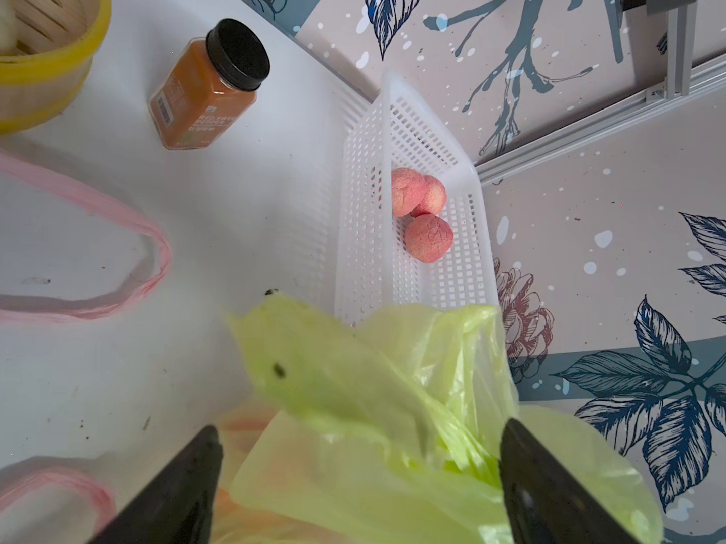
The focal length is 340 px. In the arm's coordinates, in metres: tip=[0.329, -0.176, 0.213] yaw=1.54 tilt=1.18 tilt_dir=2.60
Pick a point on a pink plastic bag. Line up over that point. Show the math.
Pink plastic bag: pixel (71, 477)
Going straight down, the gripper lands at: (113, 434)
Error right in the picture ≈ -0.016 m
Error up in the picture ≈ -0.020 m
Picture right, in the arm's axes = (cos(yaw), sin(yaw)) = (cos(1.54), sin(1.54)) = (0.031, 1.000)
Picture up, in the arm's axes = (-sin(yaw), cos(yaw)) = (-1.000, 0.031)
Move = error right × picture right + error up × picture up = -0.016 × (0.031, 1.000) + (-0.020) × (-1.000, 0.031) = (0.020, -0.017) m
Goal = tip + move = (0.329, -0.176) + (0.020, -0.017) = (0.349, -0.193) m
Distance to move = √(0.020² + (-0.017)²) = 0.026 m
Lined up before the move (within 0.02 m)? 0.026 ≥ 0.02, so no
